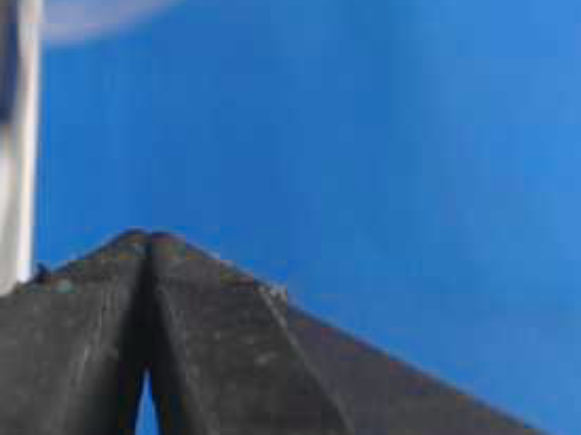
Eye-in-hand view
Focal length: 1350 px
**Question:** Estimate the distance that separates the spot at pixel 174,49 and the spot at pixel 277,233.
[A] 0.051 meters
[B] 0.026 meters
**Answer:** [A] 0.051 meters

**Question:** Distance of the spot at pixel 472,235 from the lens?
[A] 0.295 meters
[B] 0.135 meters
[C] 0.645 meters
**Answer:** [A] 0.295 meters

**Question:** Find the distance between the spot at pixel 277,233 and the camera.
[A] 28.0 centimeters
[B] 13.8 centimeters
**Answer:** [A] 28.0 centimeters

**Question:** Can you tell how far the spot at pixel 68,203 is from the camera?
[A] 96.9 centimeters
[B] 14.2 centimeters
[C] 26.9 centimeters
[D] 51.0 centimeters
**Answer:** [C] 26.9 centimeters

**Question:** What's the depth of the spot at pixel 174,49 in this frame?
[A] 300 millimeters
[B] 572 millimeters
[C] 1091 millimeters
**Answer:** [A] 300 millimeters

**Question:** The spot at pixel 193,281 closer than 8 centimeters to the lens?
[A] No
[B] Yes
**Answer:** [A] No

